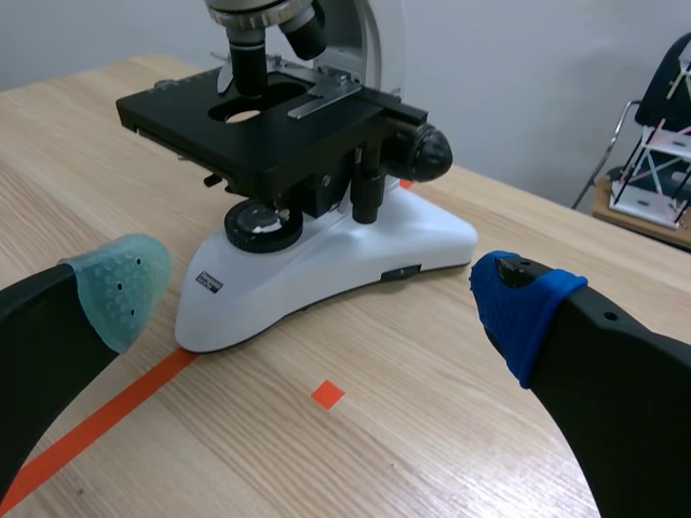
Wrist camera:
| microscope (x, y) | [324, 259] |
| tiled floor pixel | Not found. |
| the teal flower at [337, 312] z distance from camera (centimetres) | No teal flower in view. |
